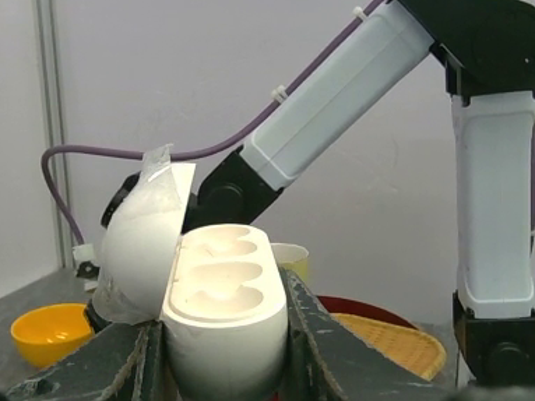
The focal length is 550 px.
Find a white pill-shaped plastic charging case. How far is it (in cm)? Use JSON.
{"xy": [215, 273], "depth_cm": 11.7}
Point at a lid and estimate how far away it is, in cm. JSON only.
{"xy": [140, 242], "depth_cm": 11.1}
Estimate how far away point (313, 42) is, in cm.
81.1
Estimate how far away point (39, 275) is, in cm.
103.1
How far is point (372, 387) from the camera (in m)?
0.076
